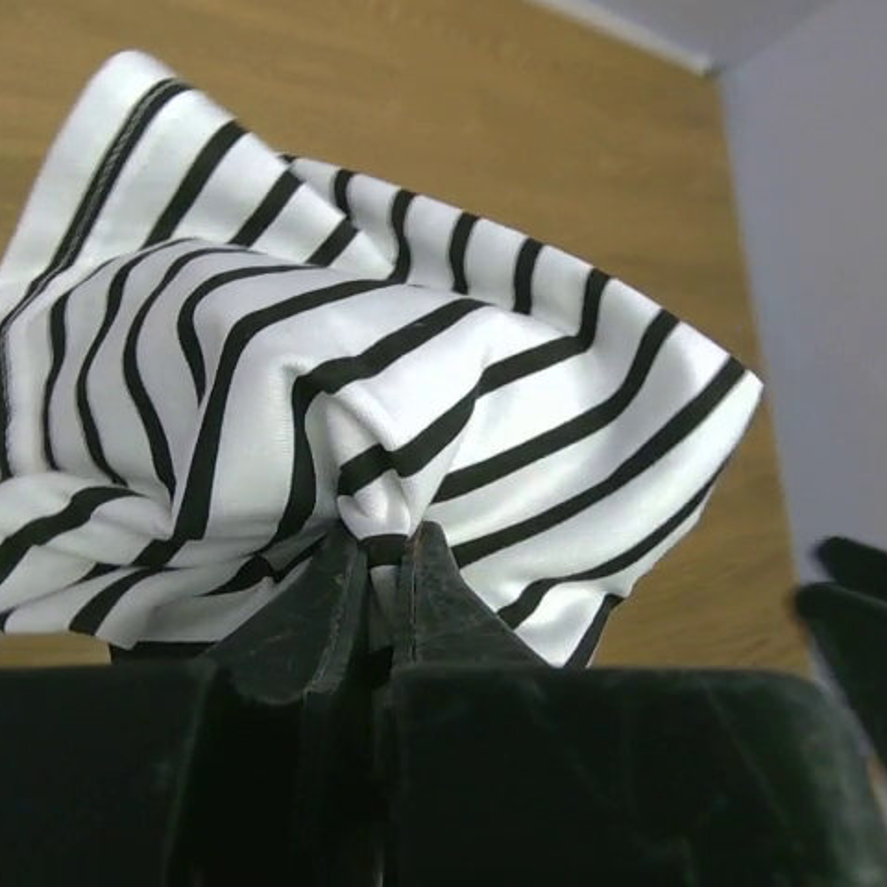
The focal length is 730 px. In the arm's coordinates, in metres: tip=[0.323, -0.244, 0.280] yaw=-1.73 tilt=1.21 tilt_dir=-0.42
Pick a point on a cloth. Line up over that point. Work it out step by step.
Cloth: pixel (233, 346)
Where the gripper would land: (392, 532)
Error right in the picture ≈ -0.034 m
Error up in the picture ≈ 0.035 m
Picture right, in the arm's axes = (cos(yaw), sin(yaw)) = (cos(-1.73), sin(-1.73)) = (-0.159, -0.987)
Picture up, in the arm's axes = (-sin(yaw), cos(yaw)) = (0.987, -0.159)
Move = error right × picture right + error up × picture up = -0.034 × (-0.159, -0.987) + 0.035 × (0.987, -0.159) = (0.040, 0.028) m
New position = tip + move = (0.323, -0.244) + (0.040, 0.028) = (0.363, -0.216) m
Distance to move = √(0.040² + 0.028²) = 0.049 m
Lined up already (within 0.02 m)? 0.049 ≥ 0.02, so no
